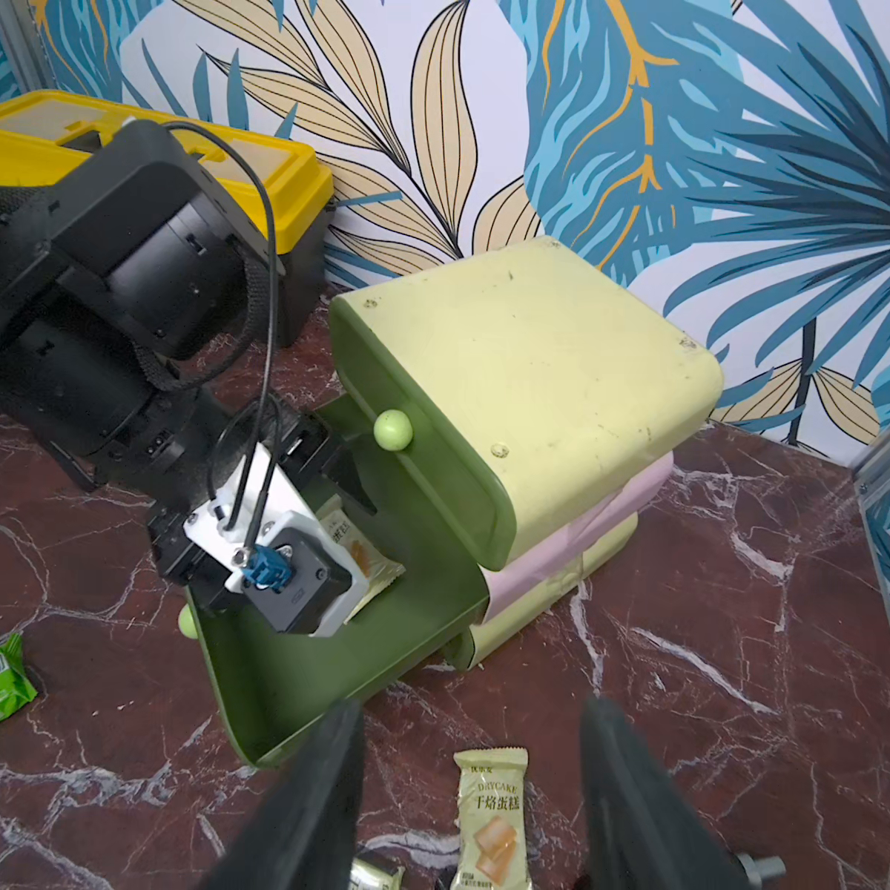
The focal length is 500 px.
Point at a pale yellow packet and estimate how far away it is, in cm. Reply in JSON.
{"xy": [494, 770], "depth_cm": 35.4}
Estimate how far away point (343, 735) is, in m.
0.08
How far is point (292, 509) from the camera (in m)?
0.23
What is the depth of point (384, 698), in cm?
38.8
